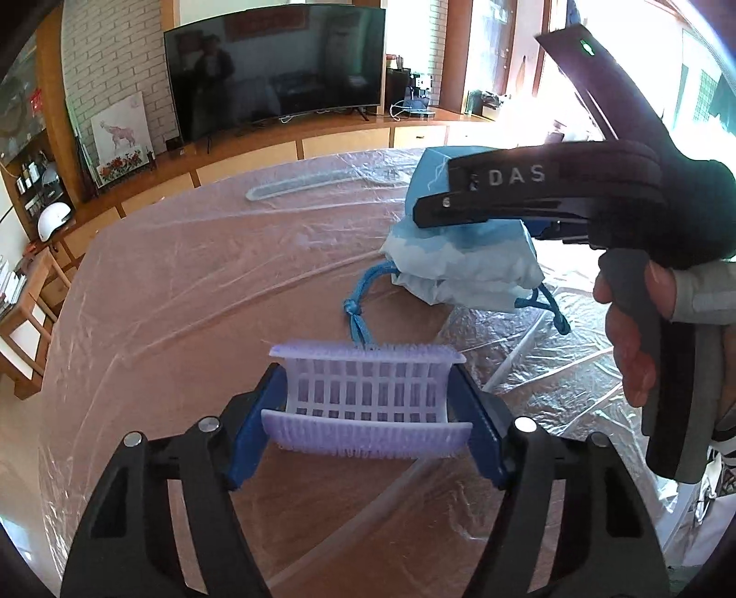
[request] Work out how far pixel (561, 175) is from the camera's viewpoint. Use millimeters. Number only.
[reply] 71
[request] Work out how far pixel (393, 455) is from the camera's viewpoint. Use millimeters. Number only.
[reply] 81
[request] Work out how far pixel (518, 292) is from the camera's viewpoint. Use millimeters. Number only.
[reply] 125
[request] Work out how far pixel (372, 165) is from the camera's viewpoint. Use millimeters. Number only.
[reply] 266
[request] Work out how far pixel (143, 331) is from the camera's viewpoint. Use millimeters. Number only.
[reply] 129
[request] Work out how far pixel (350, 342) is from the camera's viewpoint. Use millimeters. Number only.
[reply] 132
